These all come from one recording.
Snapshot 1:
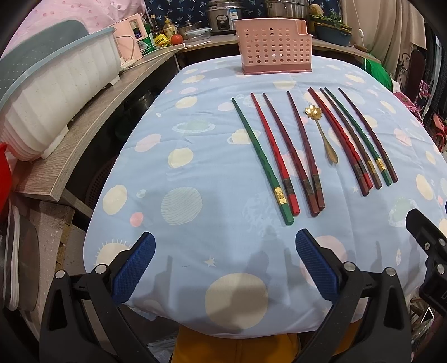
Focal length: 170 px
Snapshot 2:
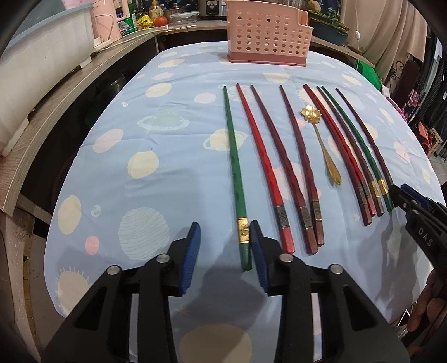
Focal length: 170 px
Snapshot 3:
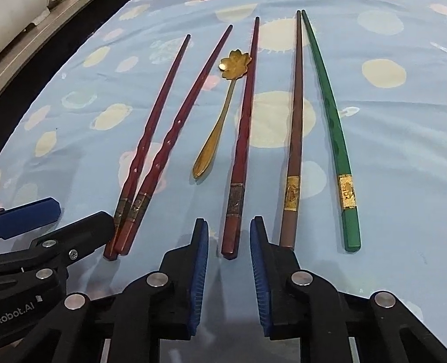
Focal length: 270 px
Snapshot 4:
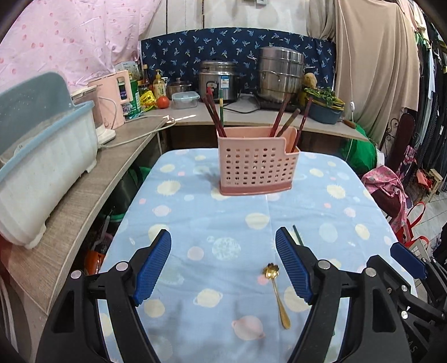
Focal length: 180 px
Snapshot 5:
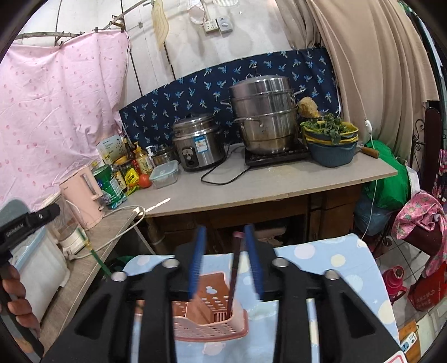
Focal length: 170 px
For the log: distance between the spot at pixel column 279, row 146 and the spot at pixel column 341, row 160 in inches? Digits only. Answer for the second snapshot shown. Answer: 3.0
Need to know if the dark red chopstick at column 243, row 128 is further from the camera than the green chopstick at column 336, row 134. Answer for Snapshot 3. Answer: Yes
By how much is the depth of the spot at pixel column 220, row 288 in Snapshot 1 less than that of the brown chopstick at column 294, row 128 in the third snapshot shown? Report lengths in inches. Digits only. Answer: 1.4
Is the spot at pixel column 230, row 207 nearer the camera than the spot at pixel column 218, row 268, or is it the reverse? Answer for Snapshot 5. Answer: spot at pixel column 218, row 268
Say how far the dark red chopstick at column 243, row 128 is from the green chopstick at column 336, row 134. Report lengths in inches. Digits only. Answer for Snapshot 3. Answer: 2.3
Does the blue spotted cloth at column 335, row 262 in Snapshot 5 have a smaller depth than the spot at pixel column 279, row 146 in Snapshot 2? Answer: No
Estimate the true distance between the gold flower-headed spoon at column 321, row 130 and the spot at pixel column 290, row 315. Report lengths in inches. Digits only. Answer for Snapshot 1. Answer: 8.8
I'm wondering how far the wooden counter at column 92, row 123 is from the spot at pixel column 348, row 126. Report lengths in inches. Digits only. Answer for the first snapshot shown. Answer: 16.3
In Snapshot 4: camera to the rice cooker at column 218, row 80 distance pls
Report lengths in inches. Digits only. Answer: 33.9
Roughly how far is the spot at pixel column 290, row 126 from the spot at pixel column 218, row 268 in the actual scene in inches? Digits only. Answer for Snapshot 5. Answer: 23.1
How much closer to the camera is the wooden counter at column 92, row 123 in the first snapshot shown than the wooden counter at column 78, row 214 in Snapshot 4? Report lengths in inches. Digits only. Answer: 1.8
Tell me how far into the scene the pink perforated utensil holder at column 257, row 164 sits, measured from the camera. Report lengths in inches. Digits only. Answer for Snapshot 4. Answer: 14.4
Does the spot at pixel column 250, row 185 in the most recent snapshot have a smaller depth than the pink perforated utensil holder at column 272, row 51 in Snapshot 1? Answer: No
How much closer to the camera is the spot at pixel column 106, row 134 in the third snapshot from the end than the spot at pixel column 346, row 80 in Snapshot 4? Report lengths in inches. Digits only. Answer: 25.4
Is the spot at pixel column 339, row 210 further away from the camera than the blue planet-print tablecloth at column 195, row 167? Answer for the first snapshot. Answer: No
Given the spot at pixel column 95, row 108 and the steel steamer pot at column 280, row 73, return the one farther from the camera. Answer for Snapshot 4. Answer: steel steamer pot at column 280, row 73
